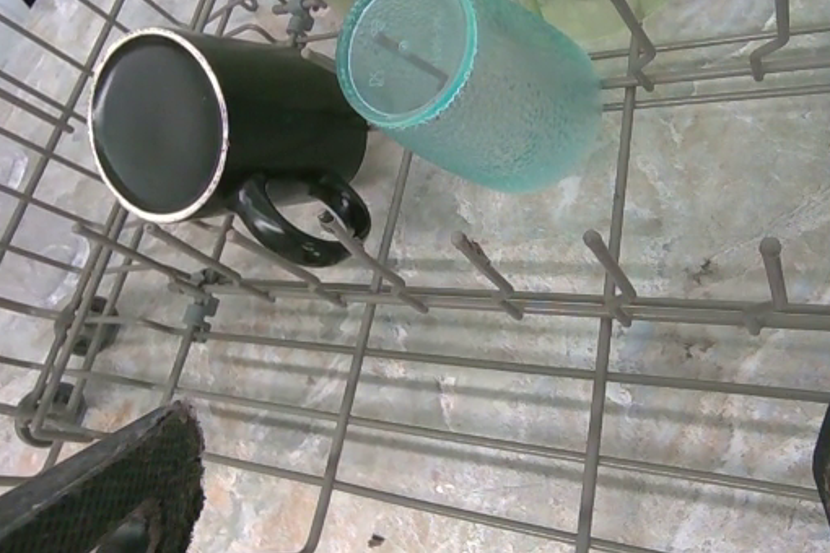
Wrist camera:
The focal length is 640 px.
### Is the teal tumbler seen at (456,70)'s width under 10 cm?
yes

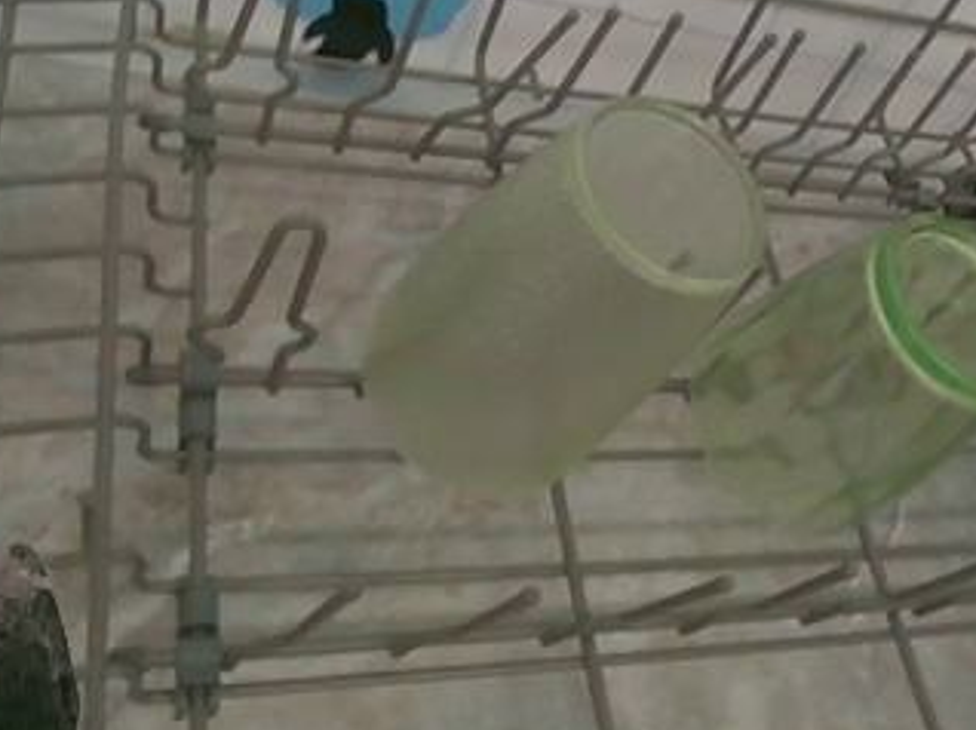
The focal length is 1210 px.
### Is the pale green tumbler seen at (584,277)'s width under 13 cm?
yes

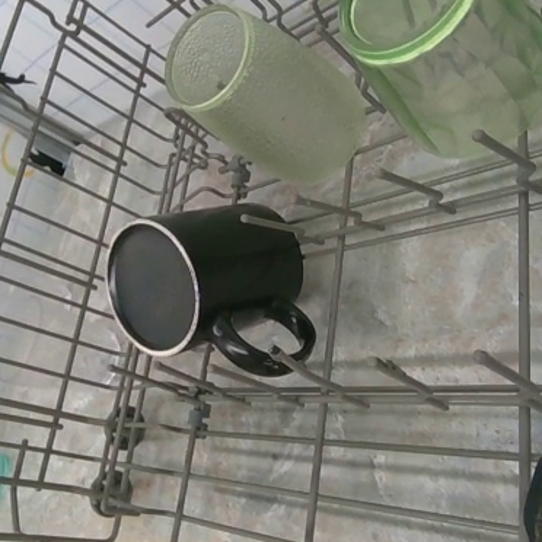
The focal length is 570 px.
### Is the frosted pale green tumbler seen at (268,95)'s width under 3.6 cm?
no

